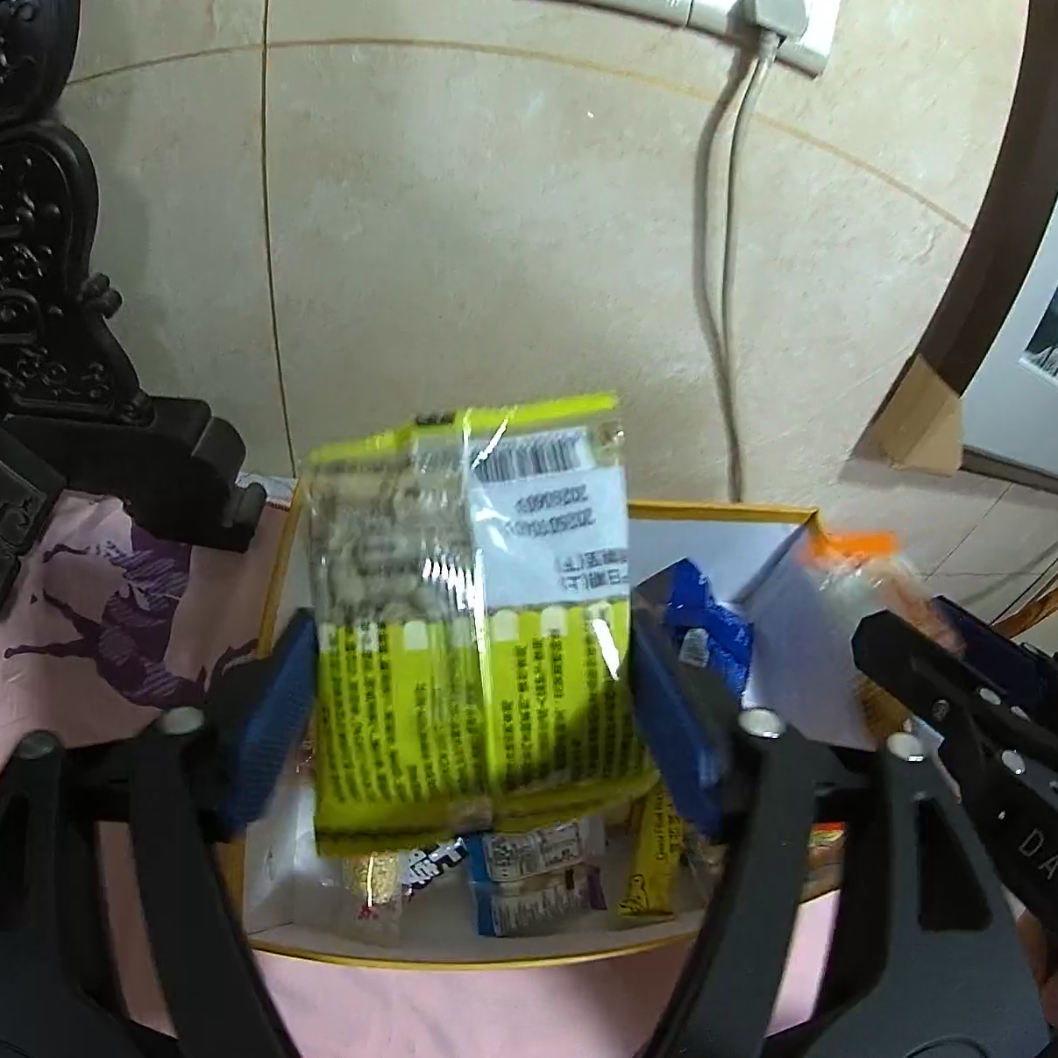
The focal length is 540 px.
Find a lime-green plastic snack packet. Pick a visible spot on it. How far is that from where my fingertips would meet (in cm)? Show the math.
Where the fingertips would meet: at (466, 617), depth ≈ 13.1 cm
Lime-green plastic snack packet: at (466, 541), depth ≈ 11.2 cm
Forward = object depth − fingertip depth = 11.2 − 13.1 = -1.9 cm
Right of the fingertips ≈ 0.0 cm
Down from the fingertips ≈ -2.1 cm
Distance = √(forward² + right² + down²) = √((-1.9)² + 0.0² + (-2.1)²) = 2.8 cm
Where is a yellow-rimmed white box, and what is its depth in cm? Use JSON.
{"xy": [749, 549], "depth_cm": 32.4}
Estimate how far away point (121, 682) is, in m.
0.284
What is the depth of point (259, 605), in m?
0.346
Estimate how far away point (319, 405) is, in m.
0.382
